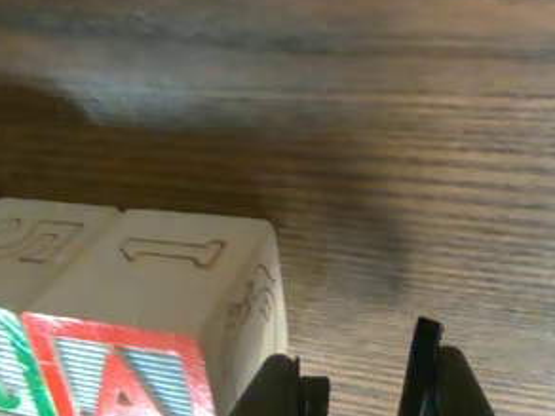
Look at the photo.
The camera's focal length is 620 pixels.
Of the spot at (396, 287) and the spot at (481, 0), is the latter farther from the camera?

no

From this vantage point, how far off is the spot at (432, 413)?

0.073 meters

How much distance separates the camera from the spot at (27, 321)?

0.096 meters

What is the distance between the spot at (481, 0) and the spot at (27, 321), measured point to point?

0.080 meters

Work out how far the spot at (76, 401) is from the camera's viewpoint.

0.102 meters

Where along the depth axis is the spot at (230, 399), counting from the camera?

0.098 meters

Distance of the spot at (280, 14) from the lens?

0.090 meters

